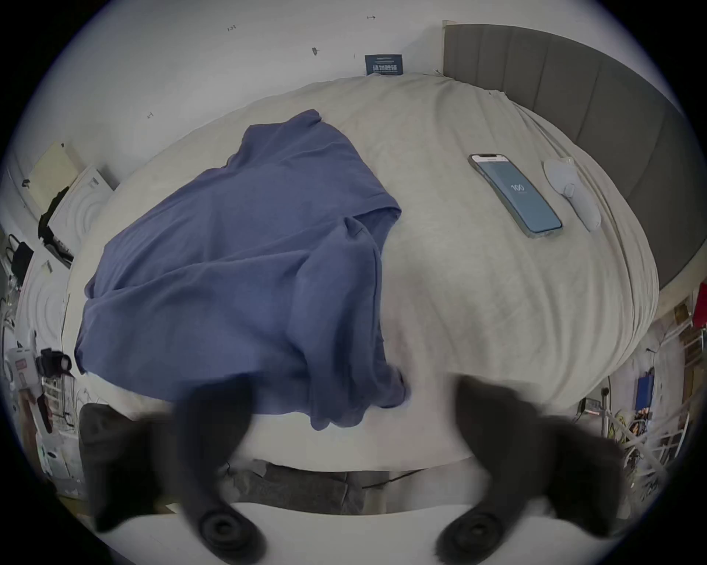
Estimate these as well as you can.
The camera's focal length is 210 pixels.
### Is it more than 4 inches from the camera to the spot at (483, 293)?
yes

### I'd like to know which is nearer the camera: the spot at (267, 217) or the spot at (379, 233).
the spot at (379, 233)

### Give a pixel on the phone, and its distance along the optical axis in inches.
(513, 195), 7.3 inches

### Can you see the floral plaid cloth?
no

